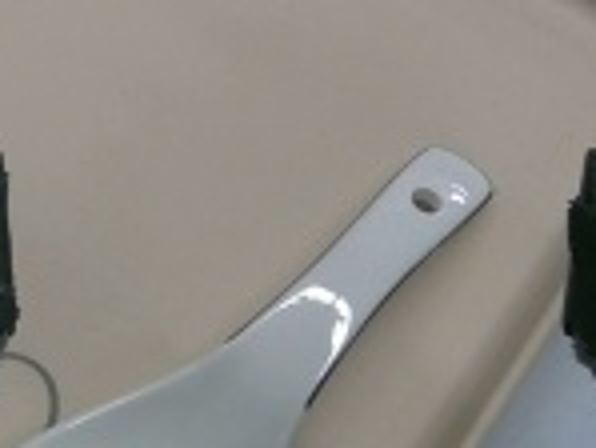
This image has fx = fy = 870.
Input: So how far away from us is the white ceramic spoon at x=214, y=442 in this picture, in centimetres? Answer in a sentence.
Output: The camera is separated from the white ceramic spoon at x=214, y=442 by 15.6 centimeters.
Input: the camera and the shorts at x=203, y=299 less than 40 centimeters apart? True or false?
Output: I don't see the shorts anywhere in the frame.
